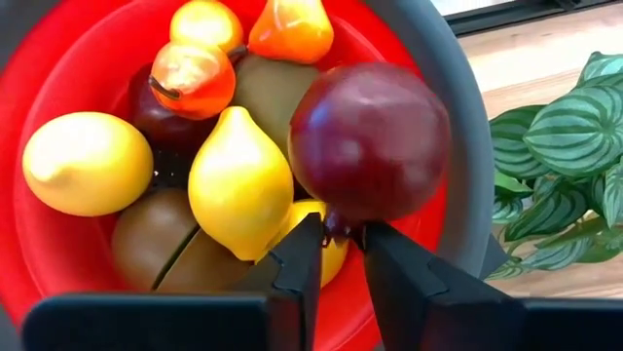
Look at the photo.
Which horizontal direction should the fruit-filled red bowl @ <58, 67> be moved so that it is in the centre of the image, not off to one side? right
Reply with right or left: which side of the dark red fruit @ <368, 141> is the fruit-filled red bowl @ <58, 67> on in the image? left
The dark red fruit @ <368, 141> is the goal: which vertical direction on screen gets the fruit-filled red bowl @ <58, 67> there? down
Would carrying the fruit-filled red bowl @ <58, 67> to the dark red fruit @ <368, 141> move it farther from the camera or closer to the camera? closer
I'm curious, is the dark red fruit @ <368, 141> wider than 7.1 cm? no
